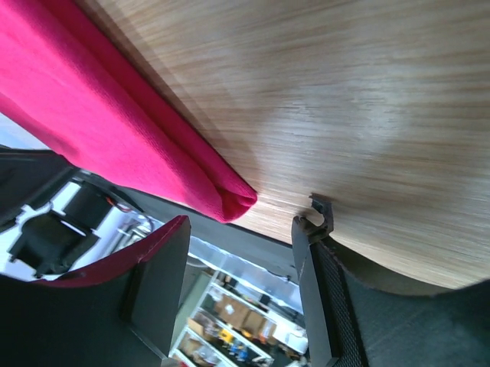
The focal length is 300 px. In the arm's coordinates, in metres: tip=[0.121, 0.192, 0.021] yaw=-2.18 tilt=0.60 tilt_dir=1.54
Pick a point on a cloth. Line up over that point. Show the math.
Cloth: at (101, 137)
Going straight down, the gripper lands at: (243, 214)
Gap right in the picture ≈ -0.079 m
Gap up in the picture ≈ 0.014 m
Picture right, in the arm's axes = (cos(yaw), sin(yaw)) = (cos(-2.18), sin(-2.18)) = (-0.572, -0.820)
Picture up, in the arm's axes = (-sin(yaw), cos(yaw)) = (0.820, -0.572)
Move = gap right · picture right + gap up · picture up = -0.079 · (-0.572, -0.820) + 0.014 · (0.820, -0.572) = (0.057, 0.057) m
Goal = tip + move = (0.121, 0.192) + (0.057, 0.057) = (0.178, 0.249) m
Length of the move = √(0.057² + 0.057²) = 0.081 m
Lined up to begin with (within 0.02 m)? 0.081 ≥ 0.02, so no
